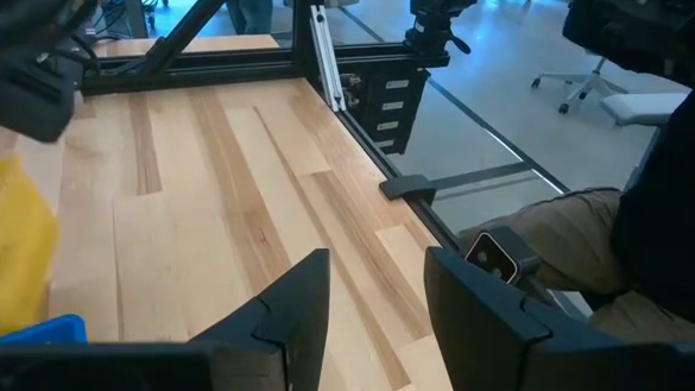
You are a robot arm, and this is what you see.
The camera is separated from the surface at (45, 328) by eight inches.
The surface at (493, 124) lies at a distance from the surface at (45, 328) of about ninety-eight inches.
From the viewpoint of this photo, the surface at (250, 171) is sixteen inches away.
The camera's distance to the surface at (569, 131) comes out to ninety-six inches.
